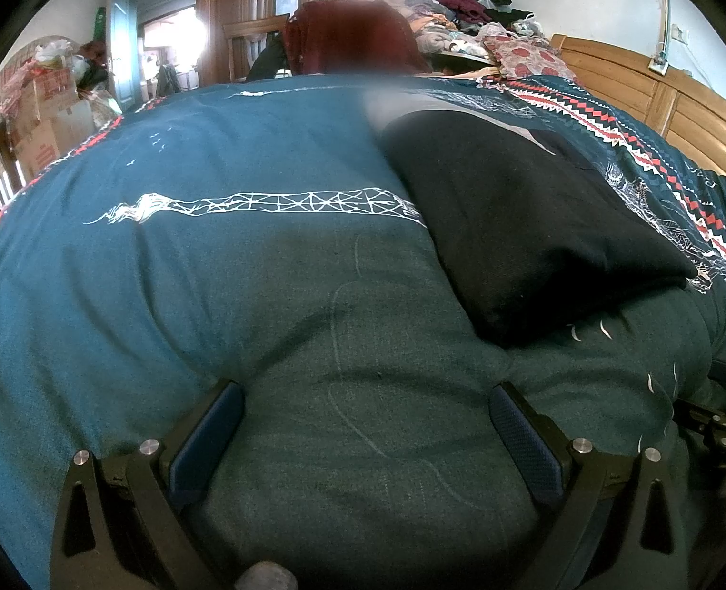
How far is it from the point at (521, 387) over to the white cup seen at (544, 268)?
I can't answer that: there isn't a white cup in the photo.
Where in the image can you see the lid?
I'd need a view that shows the lid, and this one doesn't.
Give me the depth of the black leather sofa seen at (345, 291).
I can't tell, because I don't see any black leather sofa.
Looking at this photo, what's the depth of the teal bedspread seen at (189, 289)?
The teal bedspread seen at (189, 289) sits about 4.6 inches away.
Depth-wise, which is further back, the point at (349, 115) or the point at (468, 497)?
The point at (349, 115).
